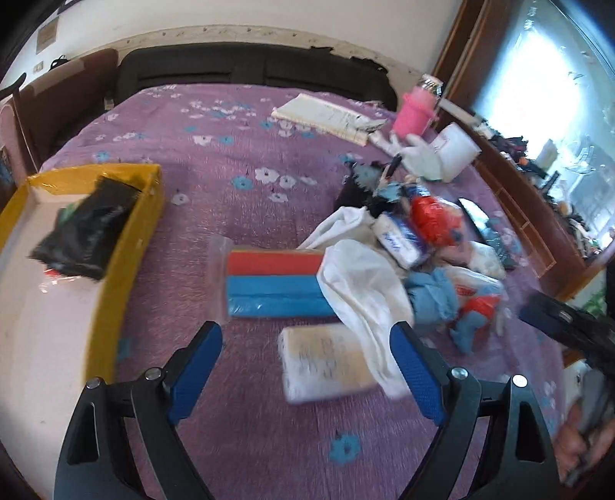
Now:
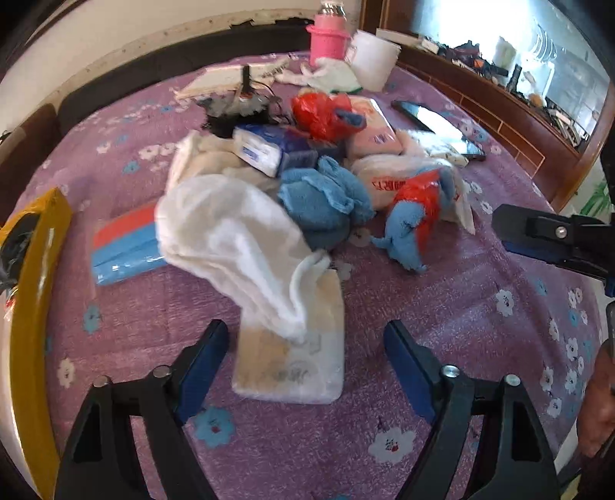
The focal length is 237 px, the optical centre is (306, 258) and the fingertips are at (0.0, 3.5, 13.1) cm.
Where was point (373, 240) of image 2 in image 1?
[451, 331]
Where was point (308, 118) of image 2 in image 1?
[427, 222]
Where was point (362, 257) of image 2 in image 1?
[439, 339]
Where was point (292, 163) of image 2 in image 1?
[418, 264]
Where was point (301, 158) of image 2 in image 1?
[422, 260]
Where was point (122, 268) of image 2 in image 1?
[263, 307]
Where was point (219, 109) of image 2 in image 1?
[367, 184]
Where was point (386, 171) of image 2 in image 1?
[465, 282]
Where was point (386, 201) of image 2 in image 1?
[460, 305]
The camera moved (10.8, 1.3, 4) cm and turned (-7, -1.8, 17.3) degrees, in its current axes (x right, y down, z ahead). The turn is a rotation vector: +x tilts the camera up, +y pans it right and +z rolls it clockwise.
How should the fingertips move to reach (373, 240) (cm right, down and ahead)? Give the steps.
Match in image 1: (451, 331)
Lens distortion: too large to triangulate
Estimated depth ≈ 14.1 cm
Right of the camera = (x - centre x) · depth / focal length = (373 - 306) · 14.1 / 237 = 4.0 cm
Down from the camera = (y - centre y) · depth / focal length = (240 - 258) · 14.1 / 237 = -1.1 cm
From the fingertips = (right, down, depth) - fingertips = (4.0, -1.1, 14.1) - (0.0, 3.5, 13.1) = (4.0, -4.6, 1.0) cm
Between the fingers? no
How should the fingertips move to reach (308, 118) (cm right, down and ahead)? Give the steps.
Match in image 1: (427, 222)
Lens distortion: too large to triangulate
Estimated depth ≈ 16.6 cm
Right of the camera ≈ 0.2 cm
Down from the camera ≈ -11.2 cm
From the fingertips = (right, down, depth) - fingertips = (0.2, -11.2, 16.6) - (0.0, 3.5, 13.1) = (0.2, -14.7, 3.5) cm
Between the fingers? no
